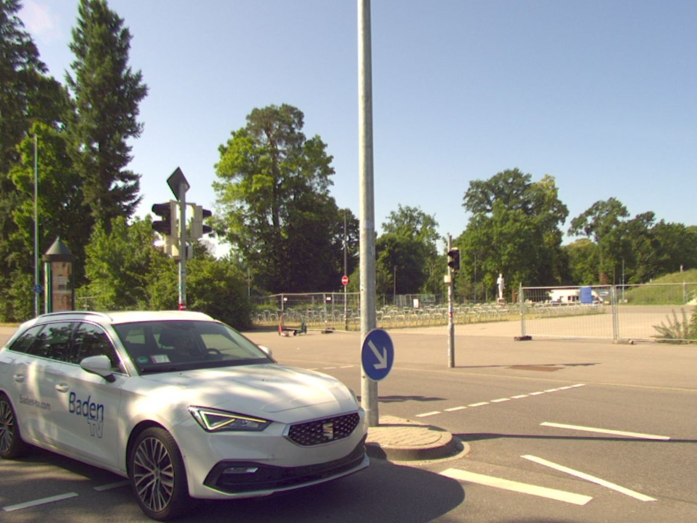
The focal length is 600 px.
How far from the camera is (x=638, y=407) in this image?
9038 mm

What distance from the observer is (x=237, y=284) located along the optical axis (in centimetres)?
3305

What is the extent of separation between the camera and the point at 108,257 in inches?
1444

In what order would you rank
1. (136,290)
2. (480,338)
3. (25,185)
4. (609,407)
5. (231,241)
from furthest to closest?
(231,241)
(25,185)
(136,290)
(480,338)
(609,407)

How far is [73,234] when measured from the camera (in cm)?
5013

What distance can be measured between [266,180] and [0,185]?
23.6 meters

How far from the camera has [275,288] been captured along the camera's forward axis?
197 ft

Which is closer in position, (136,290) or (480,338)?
(480,338)

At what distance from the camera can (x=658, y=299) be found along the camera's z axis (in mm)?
70951

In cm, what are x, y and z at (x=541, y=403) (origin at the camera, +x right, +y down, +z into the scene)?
(304, 218, 950)

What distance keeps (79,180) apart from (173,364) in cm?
4818

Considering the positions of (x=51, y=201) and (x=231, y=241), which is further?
(x=231, y=241)

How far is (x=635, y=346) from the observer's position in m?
19.5

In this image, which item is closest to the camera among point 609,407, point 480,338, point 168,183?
point 609,407

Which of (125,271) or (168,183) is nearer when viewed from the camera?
(168,183)

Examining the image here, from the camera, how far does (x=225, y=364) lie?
5.10m

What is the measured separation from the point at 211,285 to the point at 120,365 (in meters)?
27.1

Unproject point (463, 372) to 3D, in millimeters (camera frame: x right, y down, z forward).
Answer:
(2865, 2708, 15028)

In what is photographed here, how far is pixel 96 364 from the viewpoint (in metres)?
4.85

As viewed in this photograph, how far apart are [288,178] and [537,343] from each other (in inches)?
1703

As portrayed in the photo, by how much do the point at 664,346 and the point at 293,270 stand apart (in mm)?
44575

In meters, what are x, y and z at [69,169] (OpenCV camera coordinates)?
(-21.99, -6.99, 47.15)

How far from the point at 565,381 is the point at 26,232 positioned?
45509 mm
